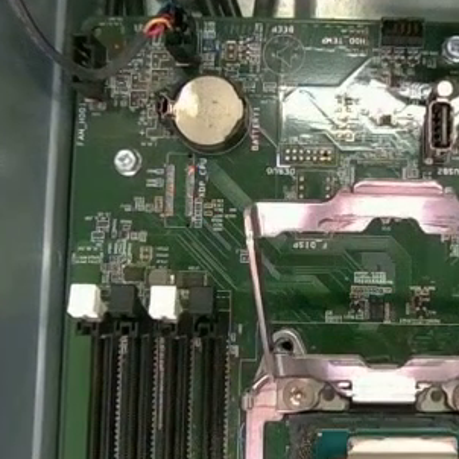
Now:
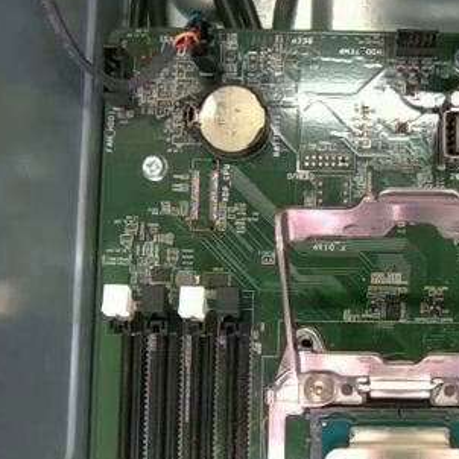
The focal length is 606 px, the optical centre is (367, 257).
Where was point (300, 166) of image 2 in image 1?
[280, 160]
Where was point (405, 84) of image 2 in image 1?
[390, 74]
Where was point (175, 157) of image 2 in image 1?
[149, 151]
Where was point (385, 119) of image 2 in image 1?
[369, 110]
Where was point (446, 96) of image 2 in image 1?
[432, 87]
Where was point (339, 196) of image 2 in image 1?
[321, 192]
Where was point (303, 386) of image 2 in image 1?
[282, 391]
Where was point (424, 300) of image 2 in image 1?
[410, 300]
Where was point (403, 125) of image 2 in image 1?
[388, 117]
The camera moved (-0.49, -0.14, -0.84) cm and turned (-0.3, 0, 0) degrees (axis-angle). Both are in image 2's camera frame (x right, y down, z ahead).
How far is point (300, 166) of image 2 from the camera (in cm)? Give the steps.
Match in image 1: (280, 160)
Lens distortion: small
Corrected for the turn = (280, 160) rotated by (0.3, 0, 0) degrees = (280, 157)
Disparity in x = 280 - 300 = -20 px
Pixels from centre = 280 - 367 = -87 px
Depth = (focal length * move right - pixels from centre * move ahead) / disparity = (606 * (-0.49) - (-87) * (-0.84)) / (-20) = (-296.94 - 73.08) / (-20) = -370.02 / (-20) = 18.5 cm
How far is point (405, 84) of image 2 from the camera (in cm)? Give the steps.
Match in image 1: (390, 74)
Lens distortion: small
Corrected for the turn = (390, 74) rotated by (0.3, 0, 0) degrees = (390, 71)
Disparity in x = 390 - 405 = -15 px
Pixels from centre = 390 - 367 = 23 px
Depth = (focal length * move right - pixels from centre * move ahead) / disparity = (606 * (-0.49) - 23 * (-0.84)) / (-15) = (-296.94 - (-19.32)) / (-15) = -277.62 / (-15) = 18.5 cm
